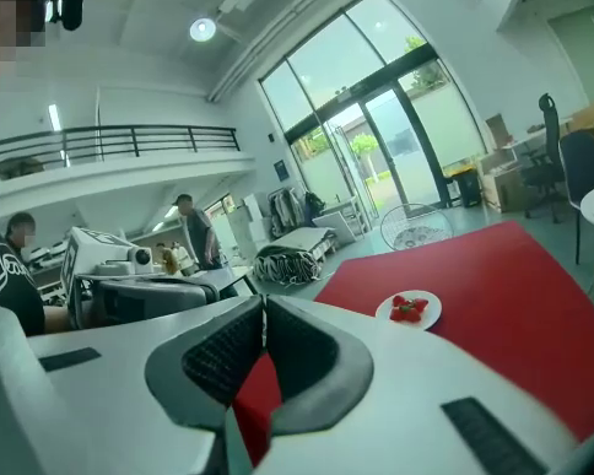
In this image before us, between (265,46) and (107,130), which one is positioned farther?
(265,46)

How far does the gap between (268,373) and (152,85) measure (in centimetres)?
501.4

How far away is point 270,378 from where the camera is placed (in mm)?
358

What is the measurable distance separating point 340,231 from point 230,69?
4.216 metres

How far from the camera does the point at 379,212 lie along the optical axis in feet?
11.669

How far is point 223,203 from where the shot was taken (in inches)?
215.21

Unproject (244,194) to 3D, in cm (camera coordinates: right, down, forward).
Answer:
(-136.9, -112.4, 465.9)

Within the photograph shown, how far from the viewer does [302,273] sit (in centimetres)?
253.9

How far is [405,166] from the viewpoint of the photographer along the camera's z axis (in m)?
2.911

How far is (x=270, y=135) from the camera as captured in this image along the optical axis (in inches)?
144.00

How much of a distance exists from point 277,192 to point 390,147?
92.18 inches

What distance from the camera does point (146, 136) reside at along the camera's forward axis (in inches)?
95.50

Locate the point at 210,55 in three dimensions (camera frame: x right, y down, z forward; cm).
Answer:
(-189.9, -422.1, 277.4)

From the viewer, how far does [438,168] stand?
2.609 meters

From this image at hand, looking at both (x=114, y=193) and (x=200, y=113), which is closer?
(x=114, y=193)

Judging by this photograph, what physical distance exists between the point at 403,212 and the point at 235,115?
4.408m
